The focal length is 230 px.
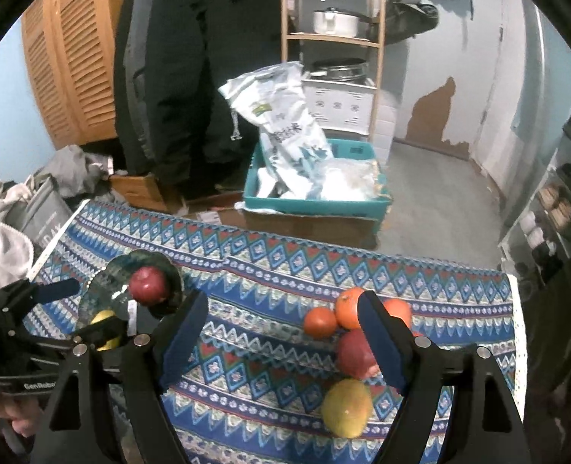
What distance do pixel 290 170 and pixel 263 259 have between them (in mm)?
283

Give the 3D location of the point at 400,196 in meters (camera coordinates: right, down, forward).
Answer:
(0.571, -0.175, 1.065)

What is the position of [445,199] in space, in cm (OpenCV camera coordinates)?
(87.6, -17.8, 106.0)

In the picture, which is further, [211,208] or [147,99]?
[211,208]

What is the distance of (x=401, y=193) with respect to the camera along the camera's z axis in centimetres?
108.1

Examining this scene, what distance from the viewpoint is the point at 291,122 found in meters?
0.577

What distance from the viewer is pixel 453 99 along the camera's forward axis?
1071 millimetres

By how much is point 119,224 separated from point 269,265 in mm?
392

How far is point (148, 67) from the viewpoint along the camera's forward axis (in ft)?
1.333

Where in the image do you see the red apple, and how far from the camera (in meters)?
[355,353], 0.252 meters

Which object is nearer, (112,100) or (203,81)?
(203,81)

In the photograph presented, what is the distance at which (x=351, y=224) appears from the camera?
0.571 m

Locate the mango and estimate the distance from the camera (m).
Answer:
(347, 407), 0.208 m

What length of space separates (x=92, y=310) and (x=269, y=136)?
0.558 metres

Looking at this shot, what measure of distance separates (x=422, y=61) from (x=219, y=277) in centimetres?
158.0

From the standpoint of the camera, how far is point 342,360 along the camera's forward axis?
259 millimetres

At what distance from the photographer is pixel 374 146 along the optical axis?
1.064m

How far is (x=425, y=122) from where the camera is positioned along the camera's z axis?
4.187ft

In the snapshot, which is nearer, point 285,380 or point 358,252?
point 285,380
